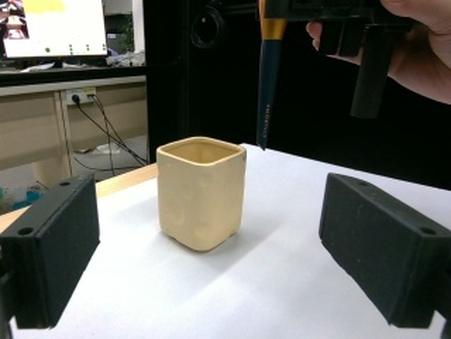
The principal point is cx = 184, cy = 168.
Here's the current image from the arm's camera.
Provide the 3D position vector of the cream square cup in the camera's frame, axes x right, y down, z forward, in cm. (3.2, 2.6, 31.1)
Relative to the camera, where is the wall socket? Axes are x right, y down, z forward; units are cm. (-50.4, -38.1, 152.8)
